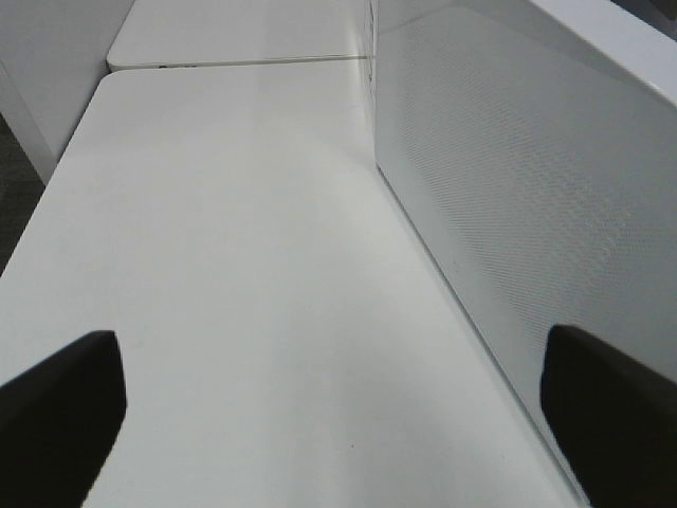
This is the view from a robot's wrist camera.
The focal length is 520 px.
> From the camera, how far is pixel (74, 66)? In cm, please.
63.4cm
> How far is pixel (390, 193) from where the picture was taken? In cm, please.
51.9cm
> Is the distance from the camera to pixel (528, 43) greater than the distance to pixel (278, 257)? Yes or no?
no
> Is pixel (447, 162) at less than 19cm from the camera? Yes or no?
no
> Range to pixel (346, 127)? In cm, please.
59.3cm
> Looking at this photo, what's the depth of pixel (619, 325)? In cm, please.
24.3cm
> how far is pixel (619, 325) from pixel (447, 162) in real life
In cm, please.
17.0cm
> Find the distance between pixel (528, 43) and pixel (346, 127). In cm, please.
35.2cm
